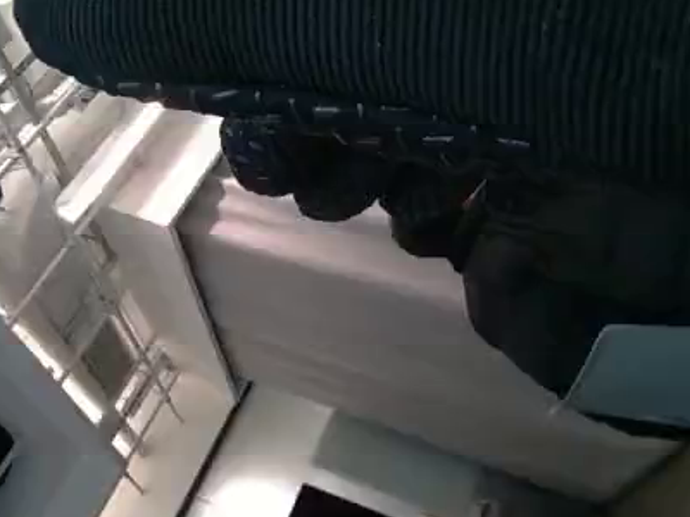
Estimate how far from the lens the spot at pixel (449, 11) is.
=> Approximately 60 millimetres.
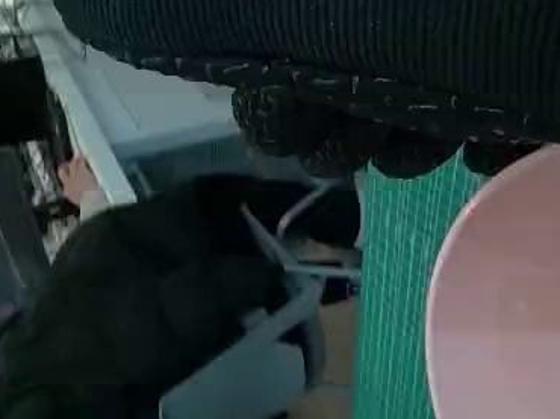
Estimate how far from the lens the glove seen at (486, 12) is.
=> Approximately 58 millimetres.
